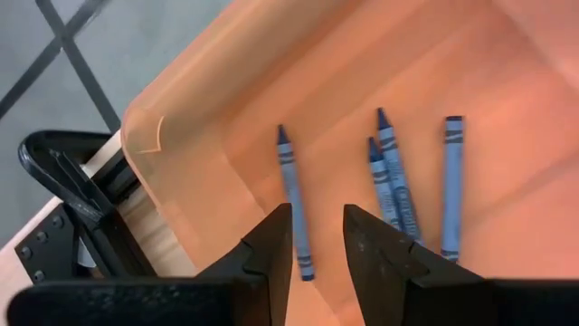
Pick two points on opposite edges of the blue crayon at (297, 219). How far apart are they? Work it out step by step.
Real size ~ 9.2 cm
Edge pixels: (280, 125), (309, 280)
Size in the image = sqrt((309 - 280)**2 + (280 - 125)**2) = 158 px
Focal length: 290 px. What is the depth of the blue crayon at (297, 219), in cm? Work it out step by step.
Distance from the camera = focal length * real size / size in the image = 290 * 9.2 / 158 = 16.9 cm
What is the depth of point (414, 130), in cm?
15.5
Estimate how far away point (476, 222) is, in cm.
15.0
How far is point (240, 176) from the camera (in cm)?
18.5
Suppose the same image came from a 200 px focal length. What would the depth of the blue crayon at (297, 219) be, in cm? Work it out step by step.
Distance from the camera = focal length * real size / size in the image = 200 * 9.2 / 158 = 11.6 cm
